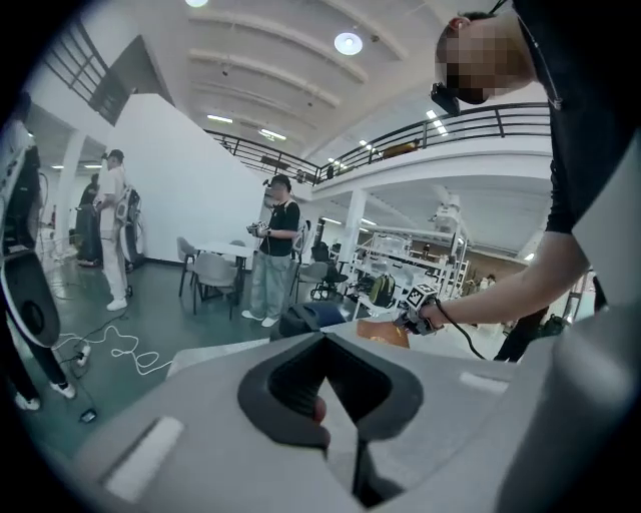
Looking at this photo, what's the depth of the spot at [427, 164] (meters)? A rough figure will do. 1.70 m
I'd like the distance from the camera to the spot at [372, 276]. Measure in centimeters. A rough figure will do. 278 cm
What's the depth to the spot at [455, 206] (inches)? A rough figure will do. 60 in
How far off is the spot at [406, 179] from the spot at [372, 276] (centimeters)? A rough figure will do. 176 cm
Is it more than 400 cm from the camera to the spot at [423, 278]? no
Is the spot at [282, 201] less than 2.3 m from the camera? yes
